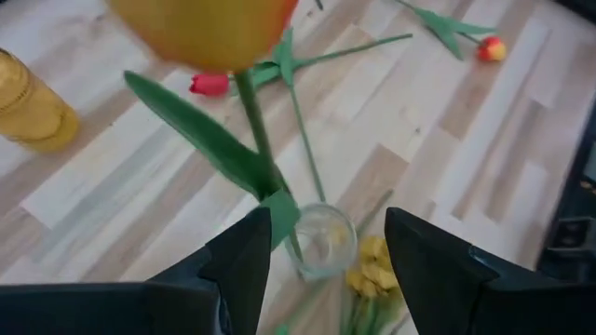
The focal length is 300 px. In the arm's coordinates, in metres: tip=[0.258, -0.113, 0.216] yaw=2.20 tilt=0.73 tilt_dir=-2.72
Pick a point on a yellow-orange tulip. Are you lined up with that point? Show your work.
Yellow-orange tulip: at (200, 29)
Spot straight below the gripper: (273, 263)
Error right in the picture ≈ -0.042 m
Error up in the picture ≈ 0.028 m
Picture right, in the arm's axes = (cos(yaw), sin(yaw)) = (cos(2.20), sin(2.20)) = (-0.589, 0.808)
Picture up, in the arm's axes = (-sin(yaw), cos(yaw)) = (-0.808, -0.589)
Move = error right * picture right + error up * picture up = -0.042 * (-0.589, 0.808) + 0.028 * (-0.808, -0.589) = (0.002, -0.050) m
New position = tip + move = (0.258, -0.113) + (0.002, -0.050) = (0.260, -0.163) m
Distance to move = sqrt(0.002^2 + (-0.050)^2) = 0.050 m
Lined up (within 0.02 m)? 0.050 >= 0.02, so no
